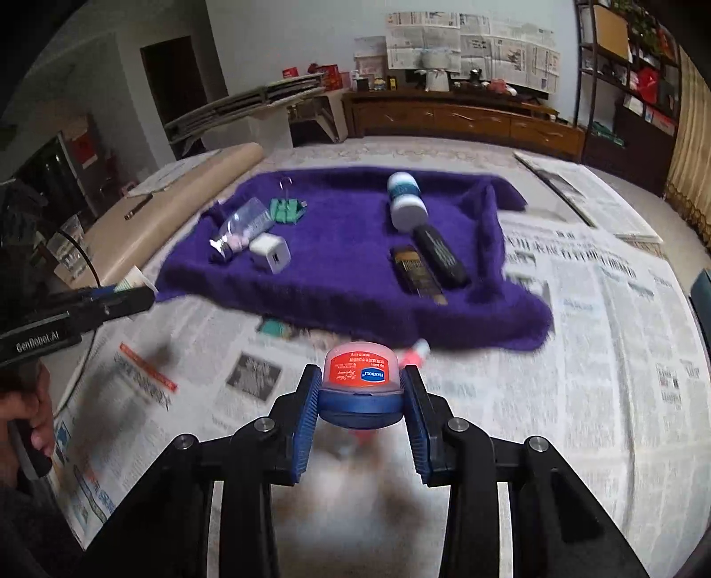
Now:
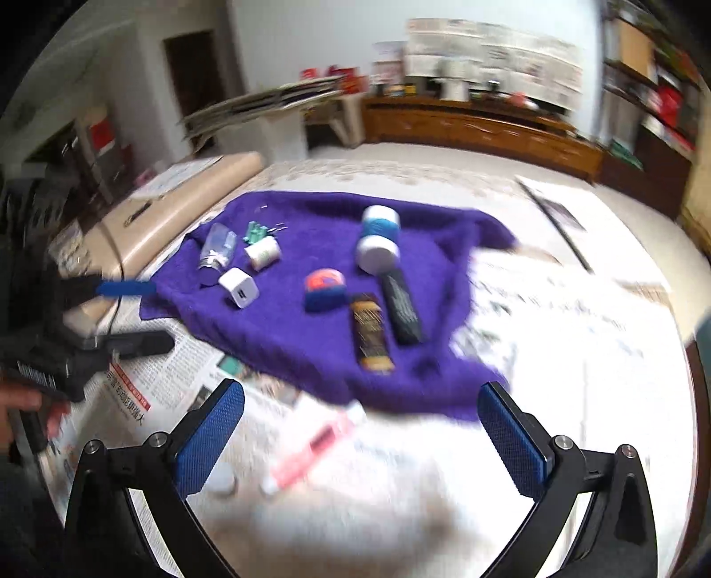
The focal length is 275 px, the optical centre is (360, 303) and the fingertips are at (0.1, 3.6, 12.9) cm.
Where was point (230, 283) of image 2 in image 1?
[263, 247]
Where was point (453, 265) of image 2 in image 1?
[476, 221]
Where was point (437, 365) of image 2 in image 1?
[498, 290]
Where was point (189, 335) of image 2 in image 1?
[216, 306]
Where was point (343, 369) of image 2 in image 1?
[409, 301]
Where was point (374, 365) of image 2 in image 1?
[434, 301]
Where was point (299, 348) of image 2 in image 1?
[358, 291]
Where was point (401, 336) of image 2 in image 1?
[445, 281]
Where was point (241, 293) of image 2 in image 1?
[275, 256]
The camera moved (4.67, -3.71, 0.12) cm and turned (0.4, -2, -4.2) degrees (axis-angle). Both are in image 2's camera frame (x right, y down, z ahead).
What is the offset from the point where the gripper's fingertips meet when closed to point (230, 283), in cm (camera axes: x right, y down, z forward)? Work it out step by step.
In image 1: (263, 247)
Lens distortion: too large to triangulate
Estimated depth ≈ 23.9 cm
Right of the camera ≈ -12.3 cm
Down from the camera ≈ -1.9 cm
From the fingertips = (right, down, depth) − fingertips = (-12.3, -1.9, 23.9) − (0.1, 3.6, 12.9) = (-12.4, -5.5, 11.0) cm
If I closed now, would that point be between the fingertips? no
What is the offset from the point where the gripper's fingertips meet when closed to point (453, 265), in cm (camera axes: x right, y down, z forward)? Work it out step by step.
In image 1: (476, 221)
Lens distortion: too large to triangulate
Estimated depth ≈ 25.3 cm
Right of the camera ≈ 9.0 cm
Down from the camera ≈ -3.7 cm
From the fingertips = (right, down, depth) − fingertips = (9.0, -3.7, 25.3) − (0.1, 3.6, 12.9) = (8.9, -7.3, 12.4) cm
If I closed now, would that point be between the fingertips? no
